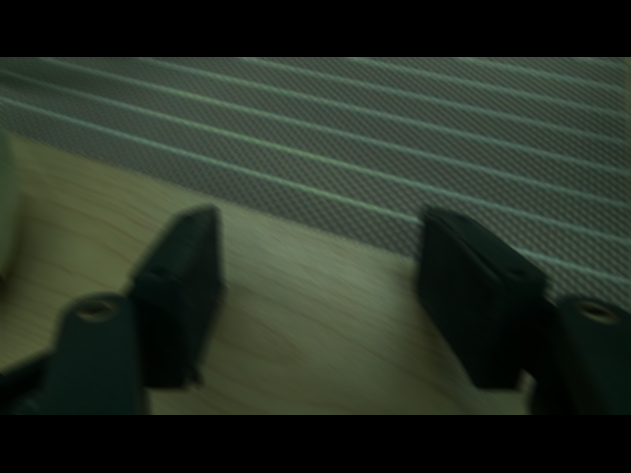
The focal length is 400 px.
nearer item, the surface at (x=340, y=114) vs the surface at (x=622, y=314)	the surface at (x=622, y=314)
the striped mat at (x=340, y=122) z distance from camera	139 millimeters
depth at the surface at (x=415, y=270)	111 millimeters
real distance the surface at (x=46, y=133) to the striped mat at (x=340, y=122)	106 millimeters
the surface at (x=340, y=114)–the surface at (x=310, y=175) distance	28 millimeters
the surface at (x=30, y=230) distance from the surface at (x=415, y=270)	117 millimeters
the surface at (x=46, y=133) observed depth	136 millimeters
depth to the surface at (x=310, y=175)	128 millimeters
